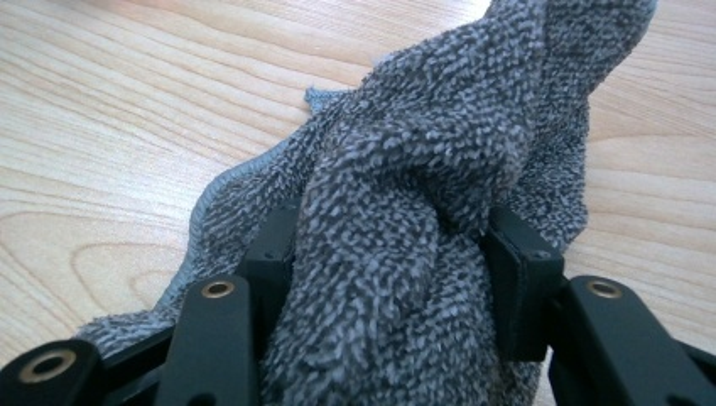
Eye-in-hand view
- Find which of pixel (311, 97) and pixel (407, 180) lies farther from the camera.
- Pixel (311, 97).
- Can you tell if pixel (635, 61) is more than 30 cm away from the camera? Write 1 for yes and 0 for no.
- 0
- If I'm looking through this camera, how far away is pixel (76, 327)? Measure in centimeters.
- 10.2 cm.
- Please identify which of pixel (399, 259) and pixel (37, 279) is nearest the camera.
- Pixel (399, 259).
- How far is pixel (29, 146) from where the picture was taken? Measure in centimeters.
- 13.1 cm.
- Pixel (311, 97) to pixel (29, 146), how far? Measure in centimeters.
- 10.4 cm.
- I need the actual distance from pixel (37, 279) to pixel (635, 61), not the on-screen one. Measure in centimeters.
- 24.8 cm.
